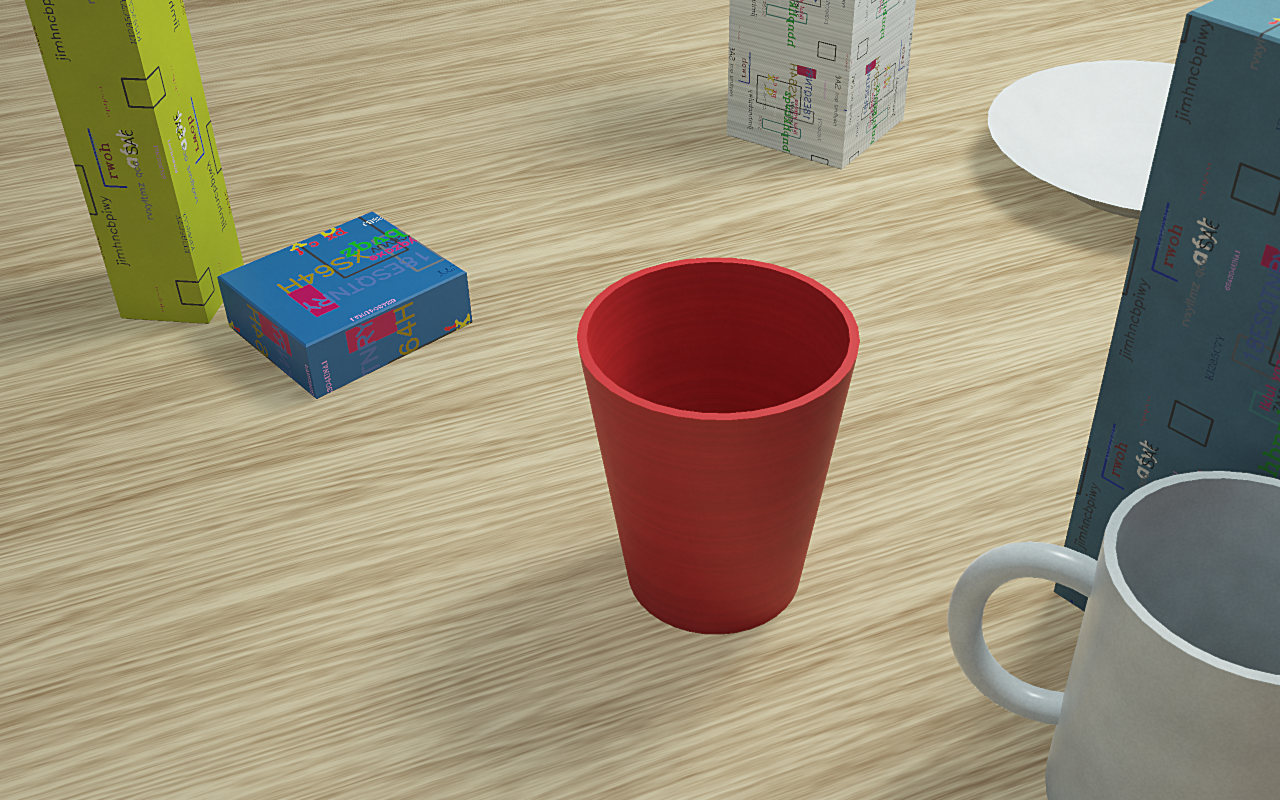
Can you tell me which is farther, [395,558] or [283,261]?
[283,261]

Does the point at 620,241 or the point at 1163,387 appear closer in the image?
the point at 1163,387

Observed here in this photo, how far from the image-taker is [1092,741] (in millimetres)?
374

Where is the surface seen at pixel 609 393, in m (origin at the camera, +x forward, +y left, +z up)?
(0.407, 0.009, 0.002)

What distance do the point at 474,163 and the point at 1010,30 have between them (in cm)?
35.5

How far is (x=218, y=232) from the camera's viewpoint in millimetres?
622

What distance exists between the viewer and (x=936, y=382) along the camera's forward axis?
0.57 m

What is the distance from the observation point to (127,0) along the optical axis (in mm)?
528

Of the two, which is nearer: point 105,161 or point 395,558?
point 395,558

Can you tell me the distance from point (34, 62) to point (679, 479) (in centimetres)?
62.3

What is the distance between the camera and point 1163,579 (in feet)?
1.32

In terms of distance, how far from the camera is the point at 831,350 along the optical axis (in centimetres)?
44.4

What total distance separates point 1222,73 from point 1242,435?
0.10 meters

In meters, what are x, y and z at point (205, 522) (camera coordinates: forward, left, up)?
(0.516, 0.162, -0.046)

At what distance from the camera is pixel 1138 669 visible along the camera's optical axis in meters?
0.35

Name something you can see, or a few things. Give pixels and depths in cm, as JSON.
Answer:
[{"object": "cup", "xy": [716, 474], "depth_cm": 40.9}]

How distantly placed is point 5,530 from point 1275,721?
430mm

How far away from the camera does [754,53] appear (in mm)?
714
